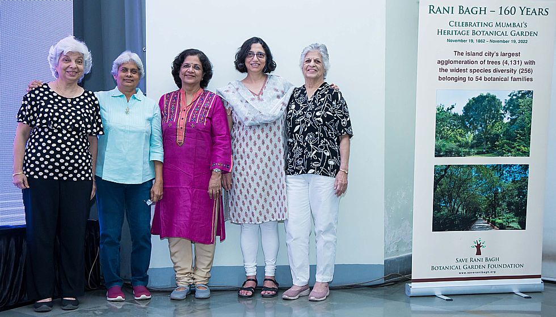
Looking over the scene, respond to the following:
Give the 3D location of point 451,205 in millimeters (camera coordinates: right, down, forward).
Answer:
(1134, 310, 3053)

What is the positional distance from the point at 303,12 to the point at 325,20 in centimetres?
17

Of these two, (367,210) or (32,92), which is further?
(367,210)

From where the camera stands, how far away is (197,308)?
9.31 ft

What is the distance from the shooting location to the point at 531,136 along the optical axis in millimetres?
3125

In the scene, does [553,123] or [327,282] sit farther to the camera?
[553,123]

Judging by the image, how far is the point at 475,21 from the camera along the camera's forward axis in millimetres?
3020

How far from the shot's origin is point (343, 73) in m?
3.38

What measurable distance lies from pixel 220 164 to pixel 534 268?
7.28ft

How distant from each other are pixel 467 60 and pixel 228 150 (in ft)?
5.41

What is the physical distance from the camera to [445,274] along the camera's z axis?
10.0ft

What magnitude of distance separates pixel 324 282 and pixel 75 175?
1.67 m

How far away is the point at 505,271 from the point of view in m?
3.11

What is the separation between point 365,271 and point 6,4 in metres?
3.00

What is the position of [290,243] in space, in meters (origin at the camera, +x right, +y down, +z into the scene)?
(0.08, 0.55, 3.01)

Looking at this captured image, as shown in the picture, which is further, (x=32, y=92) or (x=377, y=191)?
(x=377, y=191)

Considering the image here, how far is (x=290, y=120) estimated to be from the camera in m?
3.02

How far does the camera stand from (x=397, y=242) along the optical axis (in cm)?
351

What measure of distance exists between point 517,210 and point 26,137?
10.3 ft

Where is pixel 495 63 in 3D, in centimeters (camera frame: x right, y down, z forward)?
(142, -63, 306)

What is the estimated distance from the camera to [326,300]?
3006 millimetres
